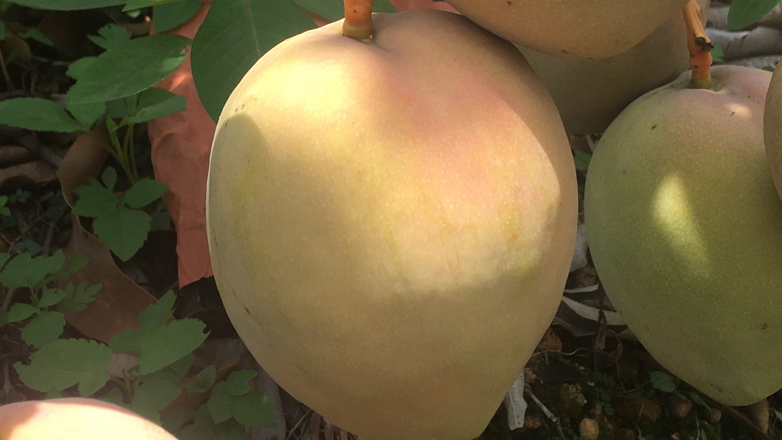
Operator: i need the depth for the unripe small mango near (x=707, y=240)
Robot: roughly 18.5 in
